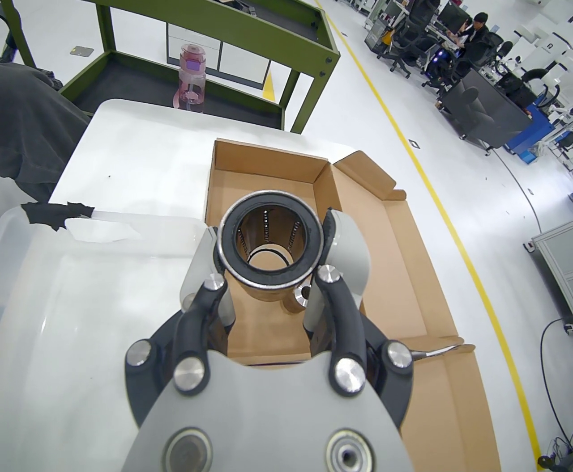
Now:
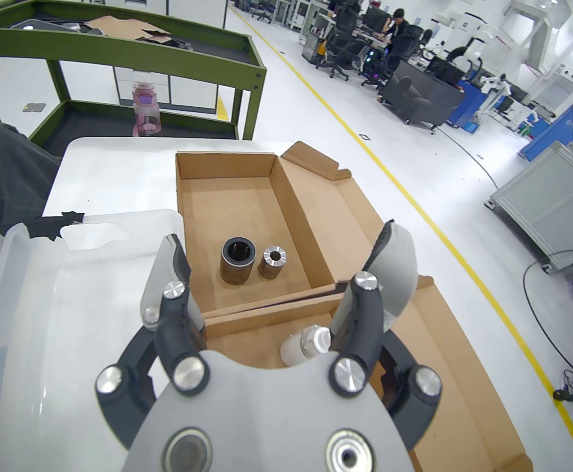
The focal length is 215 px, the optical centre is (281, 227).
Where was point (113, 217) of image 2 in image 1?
[128, 216]
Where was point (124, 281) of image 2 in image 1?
[131, 283]
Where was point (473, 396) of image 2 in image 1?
out of view
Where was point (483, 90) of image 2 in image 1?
[550, 120]
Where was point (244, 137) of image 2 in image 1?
[293, 129]
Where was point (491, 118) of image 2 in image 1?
[550, 151]
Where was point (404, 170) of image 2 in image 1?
[447, 189]
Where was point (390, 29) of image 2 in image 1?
[466, 31]
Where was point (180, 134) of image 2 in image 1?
[222, 110]
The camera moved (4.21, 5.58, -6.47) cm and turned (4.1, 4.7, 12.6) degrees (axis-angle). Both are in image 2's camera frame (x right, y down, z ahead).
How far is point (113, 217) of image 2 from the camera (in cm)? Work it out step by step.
Same point in image 1: (128, 216)
Lens distortion: small
With the camera's turn undone = (128, 216) rotated by (-4.1, -4.7, -12.6) degrees = (102, 269)
Parallax in y = 269 - 217 = 52 px
Pixels from centre = 269 - 227 = 42 px
Depth = (focal length * move down - pixels from centre * move ahead) / parallax = (215 * 5.58 - 42 * (-6.47)) / 52 = (1199.7 - (-271.74)) / 52 = 1471.44 / 52 = 28.3 cm
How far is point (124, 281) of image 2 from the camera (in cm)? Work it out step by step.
Same point in image 1: (131, 283)
Lens distortion: small
With the camera's turn undone = (131, 283) rotated by (-4.1, -4.7, -12.6) degrees = (118, 340)
Parallax in y = 340 - 281 = 59 px
Pixels from centre = 340 - 227 = 113 px
Depth = (focal length * move down - pixels from centre * move ahead) / parallax = (215 * 5.58 - 113 * (-6.47)) / 59 = (1199.7 - (-731.11)) / 59 = 1930.81 / 59 = 32.7 cm
